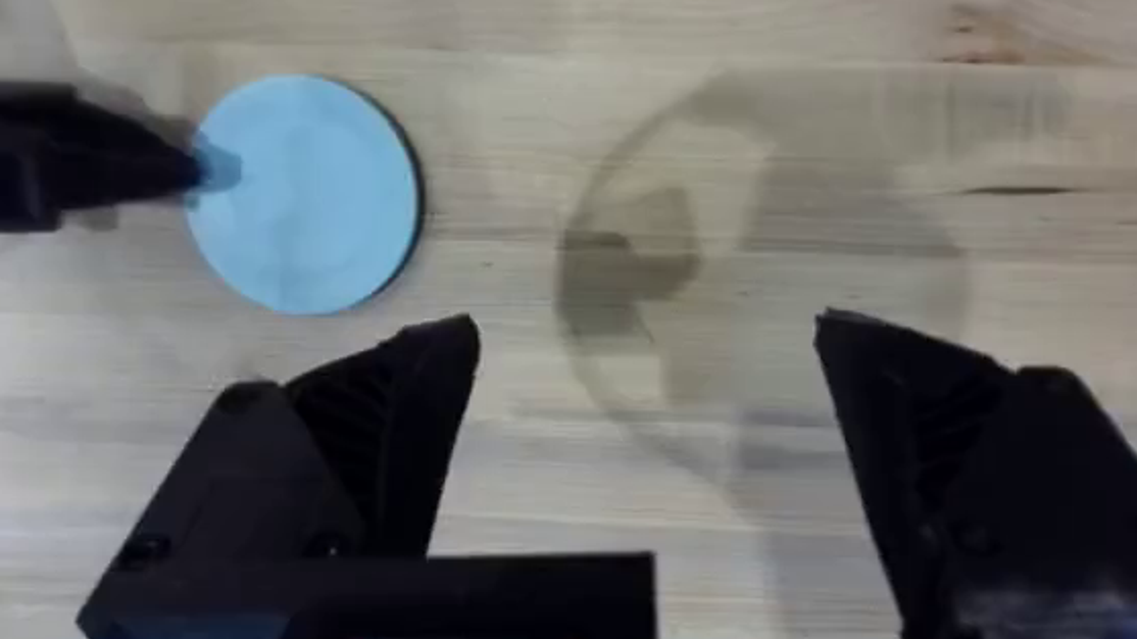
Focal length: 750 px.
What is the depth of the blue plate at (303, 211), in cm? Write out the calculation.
True size ≈ 11.5 cm
Edge pixels: (304, 76), (304, 313)
Apparent size = 313 - 76 = 237 px
Distance from the camera = focal length × true size / apparent size = 750 × 11.5 / 237 = 36.4 cm
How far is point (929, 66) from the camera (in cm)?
34.8
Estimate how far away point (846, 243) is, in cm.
36.2
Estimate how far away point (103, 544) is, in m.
0.401
